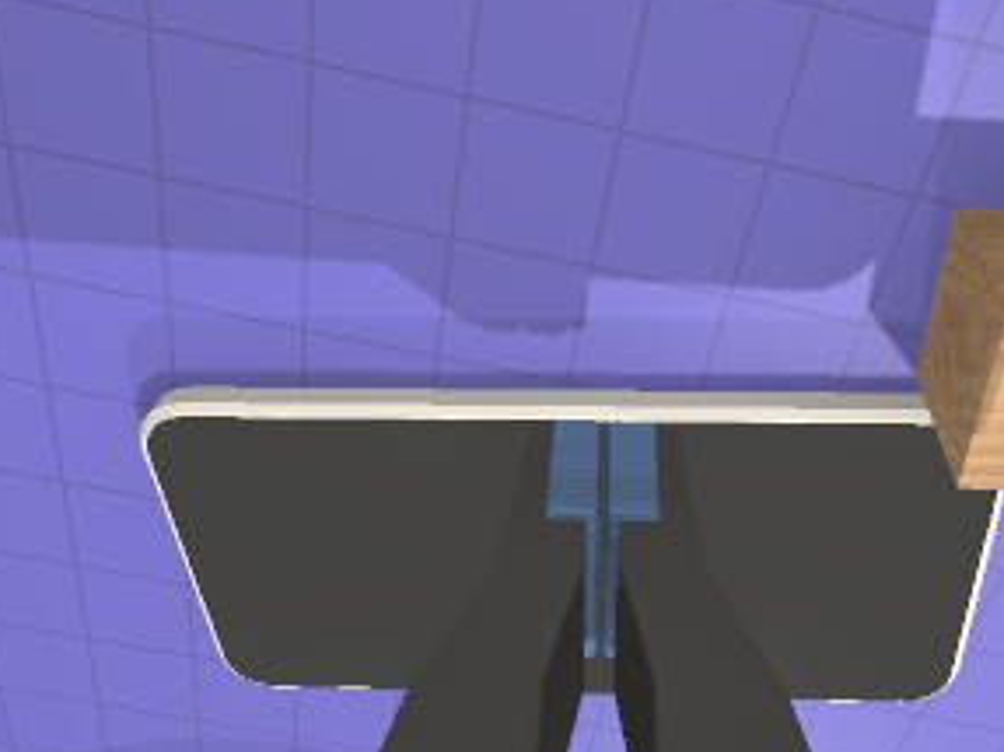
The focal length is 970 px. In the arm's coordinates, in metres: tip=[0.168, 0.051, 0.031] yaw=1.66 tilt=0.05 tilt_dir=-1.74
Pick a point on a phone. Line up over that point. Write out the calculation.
Phone: at (421, 491)
Spot straight below the gripper: (617, 349)
Error right in the image ≈ -0.036 m
Error up in the image ≈ -0.027 m
Image right, in the arm's axes = (cos(yaw), sin(yaw)) = (cos(1.66), sin(1.66)) = (-0.089, 0.996)
Image up, in the arm's axes = (-sin(yaw), cos(yaw)) = (-0.996, -0.089)
Move = error right × image right + error up × image up = -0.036 × (-0.089, 0.996) + (-0.027) × (-0.996, -0.089) = (0.030, -0.033) m
Target = tip + move = (0.168, 0.051) + (0.030, -0.033) = (0.198, 0.018) m
Distance to move = √(0.030² + (-0.033)²) = 0.045 m
Lined up already (within 0.02 m)? 0.045 ≥ 0.02, so no
